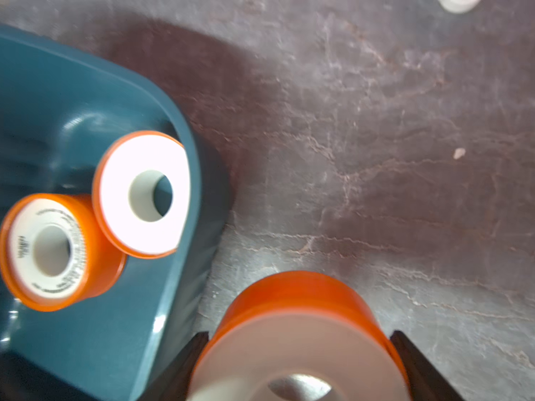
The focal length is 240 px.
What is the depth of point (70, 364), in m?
0.18
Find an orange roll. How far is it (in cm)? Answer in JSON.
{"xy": [62, 264], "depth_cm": 16.5}
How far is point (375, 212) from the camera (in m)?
0.16
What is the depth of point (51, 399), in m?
0.18
